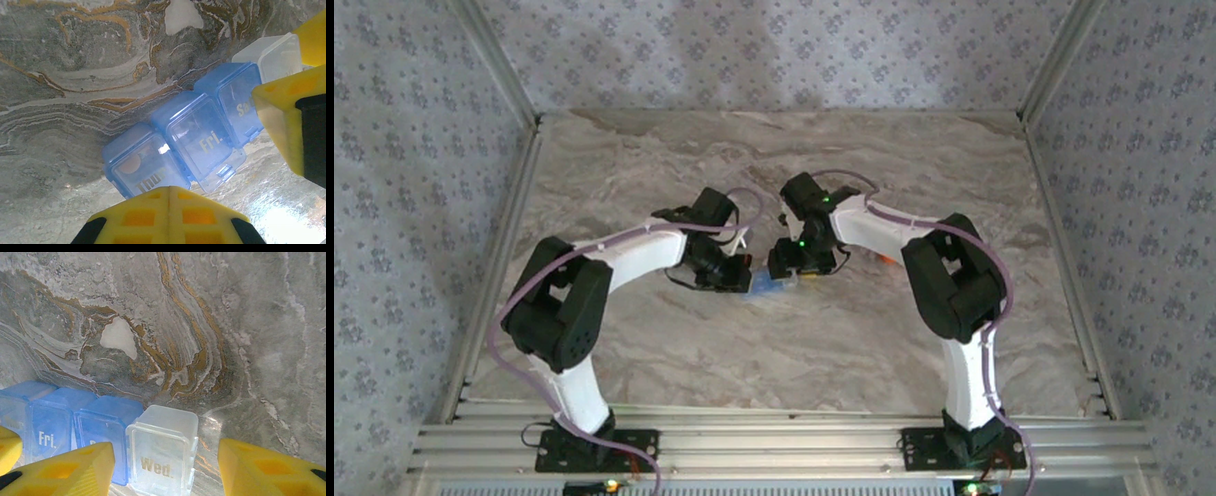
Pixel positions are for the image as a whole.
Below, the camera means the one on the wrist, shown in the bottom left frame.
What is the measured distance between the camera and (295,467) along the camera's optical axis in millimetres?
64

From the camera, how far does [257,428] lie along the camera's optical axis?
3.51 inches

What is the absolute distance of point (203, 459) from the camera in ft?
0.343

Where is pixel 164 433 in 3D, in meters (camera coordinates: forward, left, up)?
(0.081, 0.000, -0.024)

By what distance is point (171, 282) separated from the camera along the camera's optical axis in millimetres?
82

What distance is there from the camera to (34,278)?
104 millimetres

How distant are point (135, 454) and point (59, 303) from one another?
0.086 metres

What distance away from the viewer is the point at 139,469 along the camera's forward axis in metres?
0.089

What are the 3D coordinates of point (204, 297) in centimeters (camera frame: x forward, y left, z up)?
(8.0, -1.6, 3.1)

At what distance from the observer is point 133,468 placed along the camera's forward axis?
0.296 ft

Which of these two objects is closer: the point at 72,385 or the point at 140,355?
the point at 140,355

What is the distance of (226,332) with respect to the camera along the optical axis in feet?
0.265

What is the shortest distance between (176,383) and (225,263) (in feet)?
0.176

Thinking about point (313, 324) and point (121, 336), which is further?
point (121, 336)

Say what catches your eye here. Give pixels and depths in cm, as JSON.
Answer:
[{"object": "counter", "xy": [213, 328], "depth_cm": 8.2}]

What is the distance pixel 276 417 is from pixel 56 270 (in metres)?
0.125

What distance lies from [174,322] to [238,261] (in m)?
0.033

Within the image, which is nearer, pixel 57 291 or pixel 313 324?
pixel 313 324
